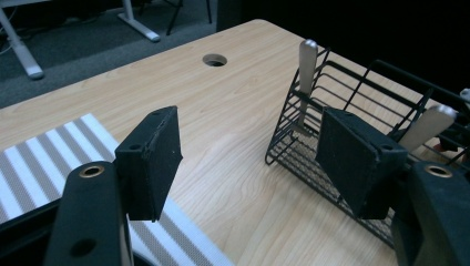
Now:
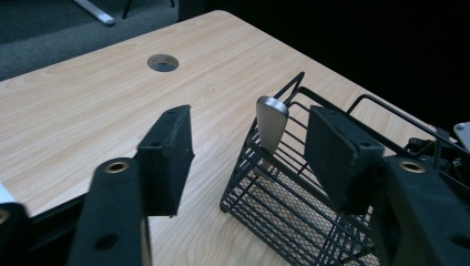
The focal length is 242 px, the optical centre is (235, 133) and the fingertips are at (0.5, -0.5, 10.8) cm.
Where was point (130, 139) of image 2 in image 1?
[194, 112]
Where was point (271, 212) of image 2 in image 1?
[310, 162]
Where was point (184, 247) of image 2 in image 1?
[239, 185]
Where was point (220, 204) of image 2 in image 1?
[265, 158]
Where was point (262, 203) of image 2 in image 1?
[302, 155]
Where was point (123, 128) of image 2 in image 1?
[188, 105]
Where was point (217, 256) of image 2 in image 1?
[264, 193]
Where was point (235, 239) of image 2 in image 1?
[277, 184]
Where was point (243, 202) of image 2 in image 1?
[287, 153]
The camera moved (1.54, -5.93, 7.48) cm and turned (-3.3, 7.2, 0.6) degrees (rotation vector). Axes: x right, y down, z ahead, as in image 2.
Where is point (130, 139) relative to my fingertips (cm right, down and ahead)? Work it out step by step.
In image 1: (194, 112)
Lens distortion: small
With the camera's turn undone = (194, 112) rotated by (3.3, -7.2, -0.6) degrees = (161, 98)
Disparity in y = 98 - 139 = -41 px
Pixels from centre = 98 - 133 = -35 px
Depth = (focal length * move down - pixels from centre * move ahead) / disparity = (242 * (-5.93) - (-35) * 7.48) / (-41) = (-1435.06 - (-261.8)) / (-41) = -1173.26 / (-41) = 28.6 cm
Right of the camera = (x - centre x) * depth / focal length = (130 - 235) * 28.6 / 242 = -12.4 cm
Down from the camera = (y - centre y) * depth / focal length = (139 - 133) * 28.6 / 242 = 0.7 cm
Offset = (right, down, depth) - fingertips = (-12.4, 0.7, 28.6) - (0.5, -0.5, 10.8) = (-12.9, 1.2, 17.8) cm
If I closed now, would that point be between the fingertips? no
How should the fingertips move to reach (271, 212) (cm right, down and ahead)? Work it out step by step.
In image 1: (310, 162)
Lens distortion: small
With the camera's turn undone = (310, 162) rotated by (3.3, -7.2, -0.6) degrees = (278, 147)
Disparity in y = 147 - 212 = -65 px
Pixels from centre = 147 - 133 = 14 px
Depth = (focal length * move down - pixels from centre * move ahead) / disparity = (242 * (-5.93) - 14 * 7.48) / (-65) = (-1435.06 - 104.72) / (-65) = -1539.78 / (-65) = 23.7 cm
Right of the camera = (x - centre x) * depth / focal length = (271 - 235) * 23.7 / 242 = 3.5 cm
Down from the camera = (y - centre y) * depth / focal length = (212 - 133) * 23.7 / 242 = 7.7 cm
Offset = (right, down, depth) - fingertips = (3.5, 7.7, 23.7) - (0.5, -0.5, 10.8) = (3.0, 8.2, 12.9) cm
If I closed now, would that point be between the fingertips? no
